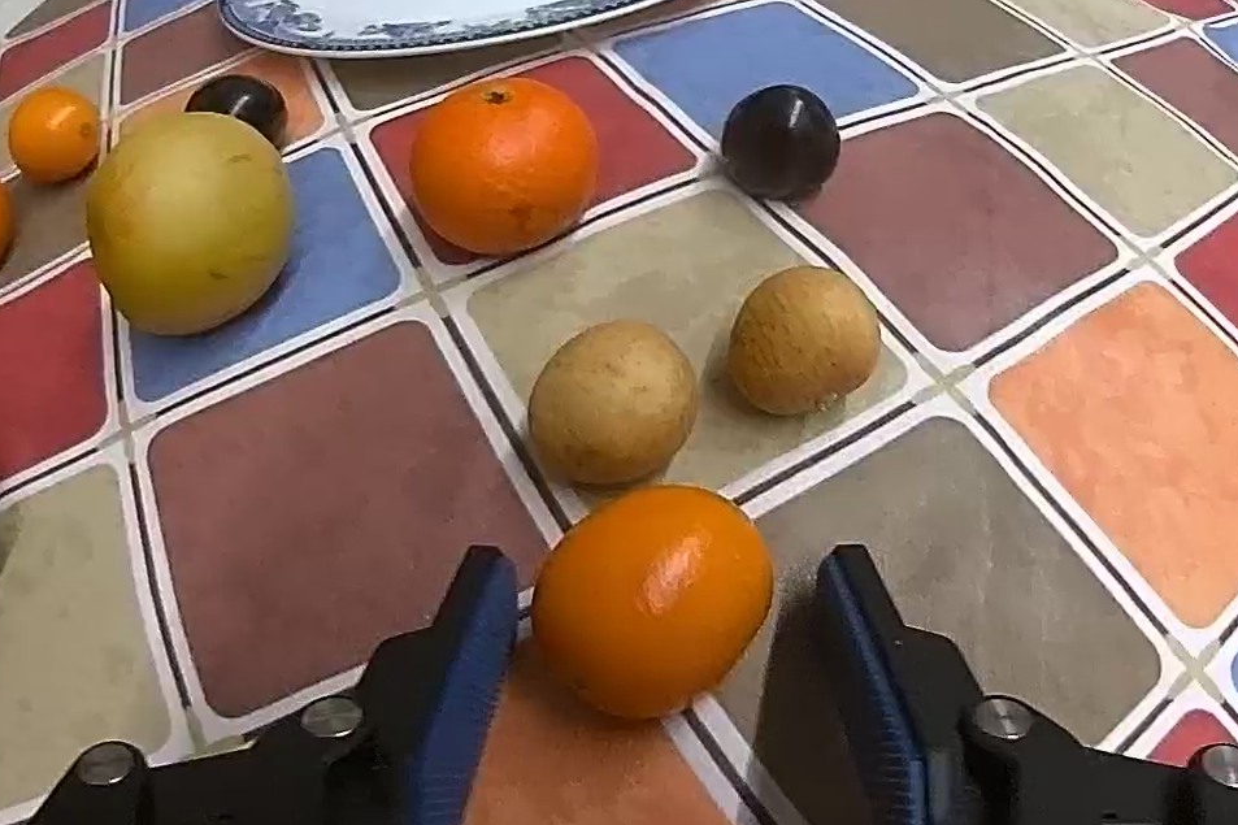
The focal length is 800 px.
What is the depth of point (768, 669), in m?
0.12
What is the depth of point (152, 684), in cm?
11.2
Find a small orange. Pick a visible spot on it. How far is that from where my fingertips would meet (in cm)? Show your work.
Where the fingertips would meet: at (672, 571), depth ~ 12.9 cm
Small orange: at (655, 600), depth ~ 9.9 cm
Forward = object depth - fingertip depth = 9.9 - 12.9 = -3.0 cm
Right of the fingertips ~ -0.2 cm
Down from the fingertips ~ -0.4 cm
Distance = sqrt(forward**2 + right**2 + down**2) = sqrt((-3.0)**2 + (-0.2)**2 + (-0.4)**2) = 3.0 cm
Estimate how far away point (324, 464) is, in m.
0.14
